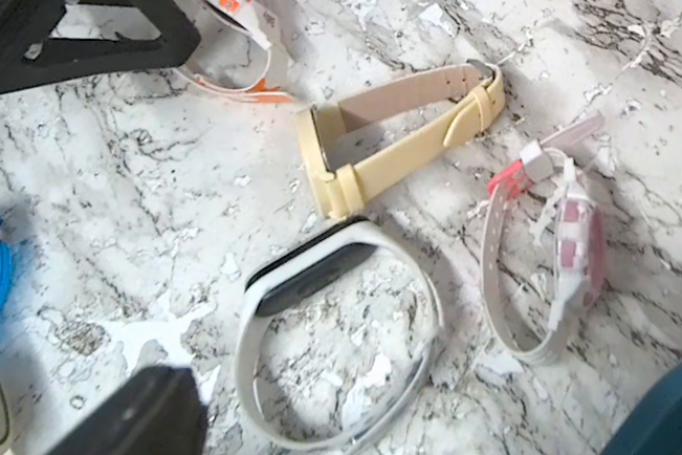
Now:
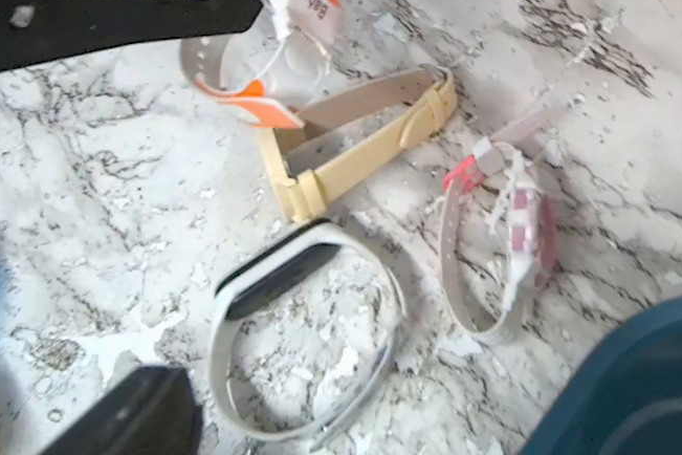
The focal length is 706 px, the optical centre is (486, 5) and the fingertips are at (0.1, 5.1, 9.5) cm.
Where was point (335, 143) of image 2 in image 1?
[376, 138]
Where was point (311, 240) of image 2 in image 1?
[347, 239]
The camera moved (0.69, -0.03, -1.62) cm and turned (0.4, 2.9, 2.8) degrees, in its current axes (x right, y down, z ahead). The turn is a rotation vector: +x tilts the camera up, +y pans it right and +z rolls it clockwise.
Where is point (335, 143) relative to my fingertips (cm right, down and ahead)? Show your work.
In image 1: (376, 138)
Lens distortion: small, but non-square pixels can throw off triangulation
Estimated depth: about 29.2 cm
Right of the camera: about -6.2 cm
Down from the camera: about 5.4 cm
Offset = (right, down, depth) - fingertips = (-6.2, 5.4, 29.2) - (0.1, 5.1, 9.5) = (-6.3, 0.3, 19.7) cm
Between the fingers? no
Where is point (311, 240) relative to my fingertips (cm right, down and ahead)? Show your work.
In image 1: (347, 239)
Lens distortion: small
Corrected for the turn = (347, 239) rotated by (-0.4, -2.9, -2.8) degrees = (321, 255)
Disparity in y = 255 - 240 = 15 px
Pixels from centre = 255 - 5 = 250 px
Depth = (focal length * move down - pixels from centre * move ahead) / disparity = (706 * (-0.03) - 250 * (-1.62)) / 15 = (-21.18 - (-405)) / 15 = 383.82 / 15 = 25.6 cm
Right of the camera: about -6.4 cm
Down from the camera: about 8.0 cm
Offset = (right, down, depth) - fingertips = (-6.4, 8.0, 25.6) - (0.1, 5.1, 9.5) = (-6.5, 2.9, 16.1) cm
Between the fingers? no
